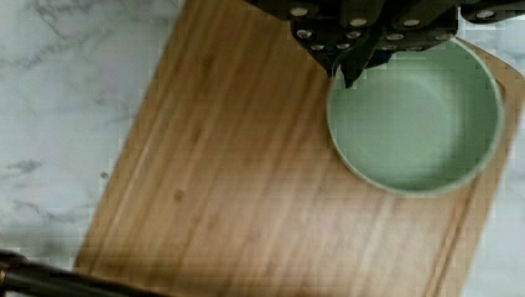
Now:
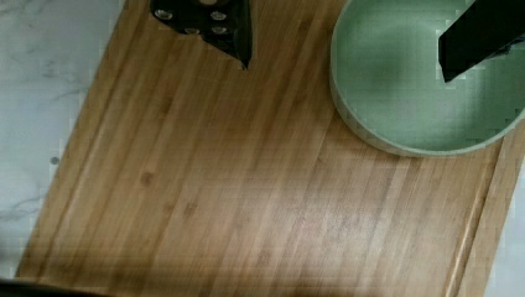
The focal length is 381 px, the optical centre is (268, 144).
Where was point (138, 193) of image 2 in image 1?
[170, 208]
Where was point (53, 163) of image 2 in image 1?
[103, 178]
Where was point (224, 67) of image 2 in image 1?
[244, 106]
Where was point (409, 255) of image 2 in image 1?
[392, 274]
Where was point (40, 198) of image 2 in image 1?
[91, 207]
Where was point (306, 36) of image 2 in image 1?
[315, 82]
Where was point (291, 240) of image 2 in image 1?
[294, 254]
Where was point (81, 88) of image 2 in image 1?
[128, 115]
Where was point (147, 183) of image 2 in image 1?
[179, 199]
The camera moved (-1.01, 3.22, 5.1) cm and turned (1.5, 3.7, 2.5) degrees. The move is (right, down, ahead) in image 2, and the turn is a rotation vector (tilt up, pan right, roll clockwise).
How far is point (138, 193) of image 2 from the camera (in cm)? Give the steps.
Same point in image 1: (170, 208)
Lens distortion: small
Without the rotation = (170, 208) rotated by (-1.5, -3.7, -2.5) degrees = (146, 224)
Disparity in y = 224 - 193 = 31 px
Pixels from centre = 224 - 144 = 80 px
Depth = (focal length × move down - pixels from centre × move ahead) / disparity = (381 × 3.22 - 80 × 5.1) / 31 = (1226.82 - 408) / 31 = 818.82 / 31 = 26.4 cm
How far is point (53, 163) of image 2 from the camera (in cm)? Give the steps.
Same point in image 1: (103, 178)
Lens distortion: small
Without the rotation = (103, 178) rotated by (-1.5, -3.7, -2.5) degrees = (74, 197)
Disparity in y = 197 - 163 = 34 px
Pixels from centre = 197 - 144 = 53 px
Depth = (focal length × move down - pixels from centre × move ahead) / disparity = (381 × 3.22 - 53 × 5.1) / 34 = (1226.82 - 270.3) / 34 = 956.52 / 34 = 28.1 cm
